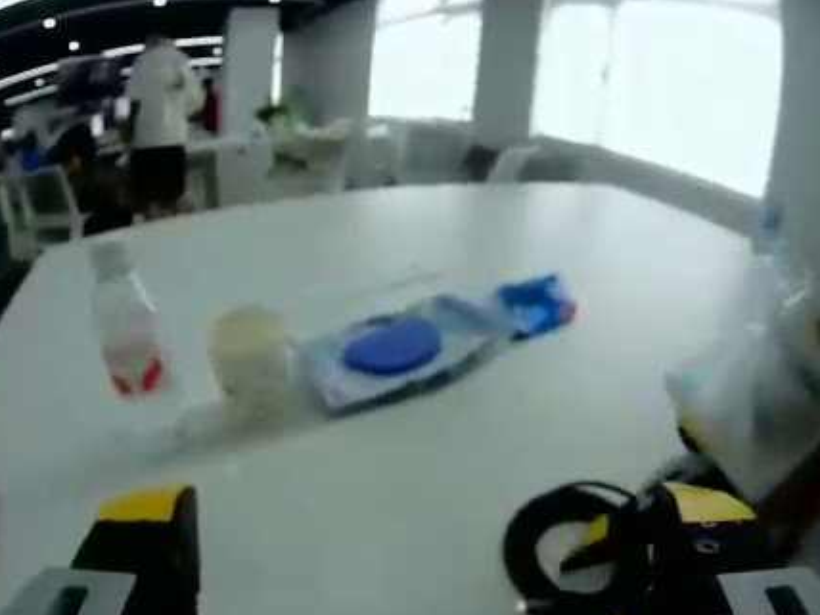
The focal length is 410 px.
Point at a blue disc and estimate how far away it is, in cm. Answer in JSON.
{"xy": [397, 345], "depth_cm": 41.6}
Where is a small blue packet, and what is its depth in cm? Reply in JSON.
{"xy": [537, 305], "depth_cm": 52.5}
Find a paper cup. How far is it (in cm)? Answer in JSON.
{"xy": [251, 359], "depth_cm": 28.9}
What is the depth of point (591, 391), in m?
0.393
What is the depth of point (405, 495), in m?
0.271
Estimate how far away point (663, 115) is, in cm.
189.0
